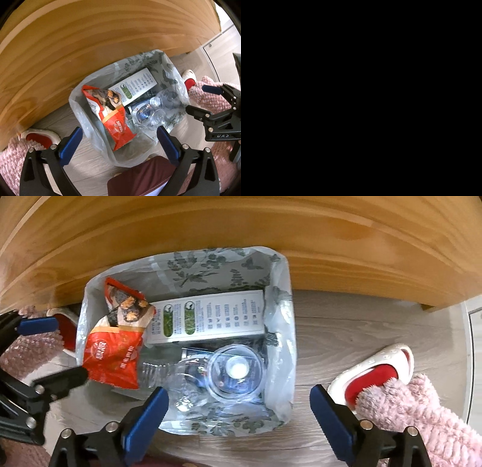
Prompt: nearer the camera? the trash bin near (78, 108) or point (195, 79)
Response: The trash bin near (78, 108)

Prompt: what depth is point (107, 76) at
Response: 198 mm

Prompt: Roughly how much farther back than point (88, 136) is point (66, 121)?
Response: 164 mm

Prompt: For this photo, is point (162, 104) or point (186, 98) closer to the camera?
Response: Point (186, 98)

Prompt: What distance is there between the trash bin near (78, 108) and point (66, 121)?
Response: 217 mm

